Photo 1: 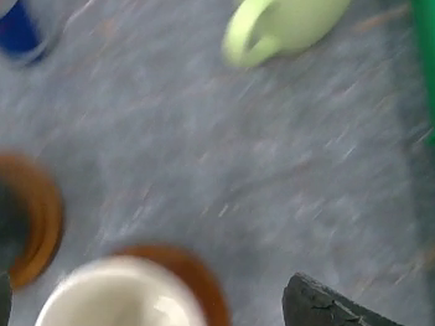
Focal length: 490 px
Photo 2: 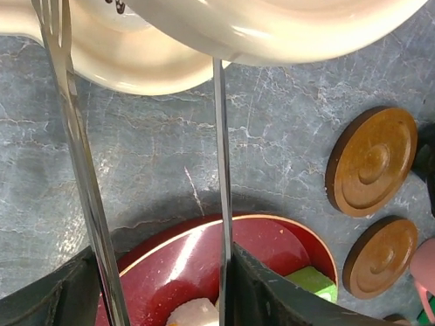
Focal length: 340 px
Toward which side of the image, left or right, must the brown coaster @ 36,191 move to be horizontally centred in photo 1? right
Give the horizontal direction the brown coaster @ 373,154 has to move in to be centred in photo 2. left
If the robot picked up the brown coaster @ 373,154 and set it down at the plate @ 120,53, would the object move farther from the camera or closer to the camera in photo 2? closer
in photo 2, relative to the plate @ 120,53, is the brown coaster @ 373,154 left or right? right
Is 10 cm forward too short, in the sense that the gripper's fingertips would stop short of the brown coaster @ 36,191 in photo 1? yes
